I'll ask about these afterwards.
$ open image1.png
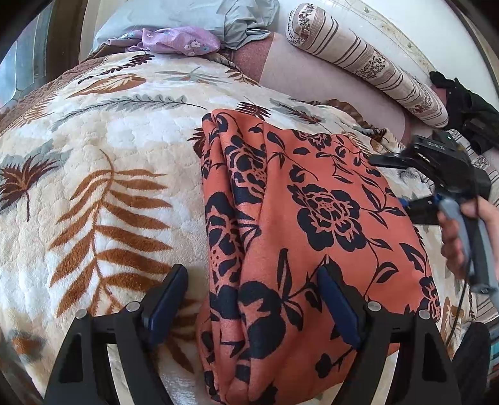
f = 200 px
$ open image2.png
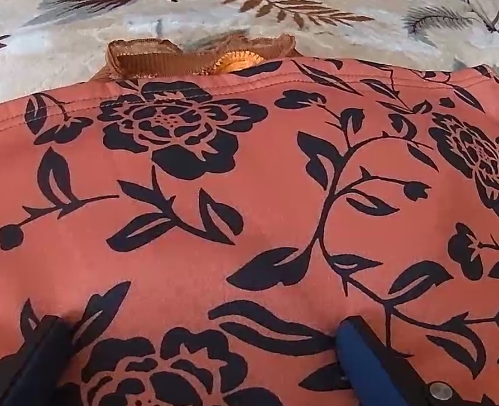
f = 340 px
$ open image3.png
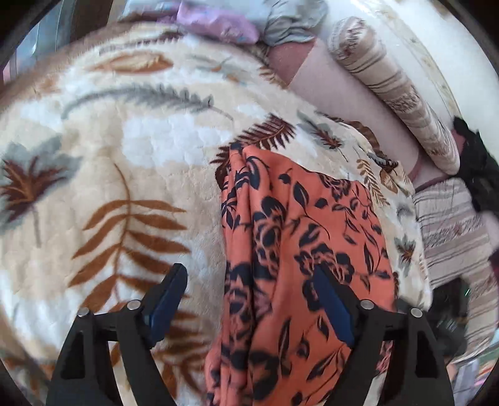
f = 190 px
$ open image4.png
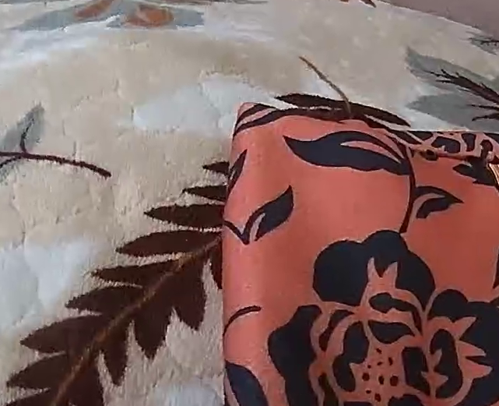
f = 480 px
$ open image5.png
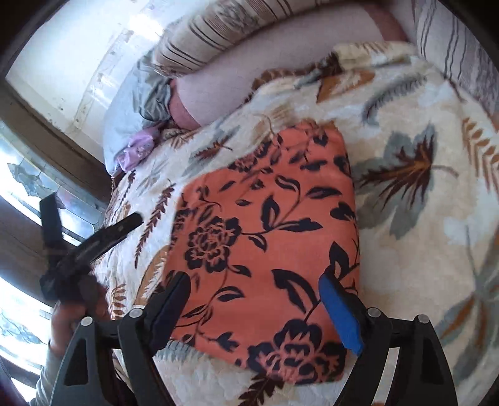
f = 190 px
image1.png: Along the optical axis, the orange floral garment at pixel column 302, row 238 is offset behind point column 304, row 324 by 1.2 inches.
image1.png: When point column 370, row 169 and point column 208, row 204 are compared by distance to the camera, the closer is point column 208, row 204.
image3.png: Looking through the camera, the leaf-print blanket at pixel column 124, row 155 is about 5.8 inches away.
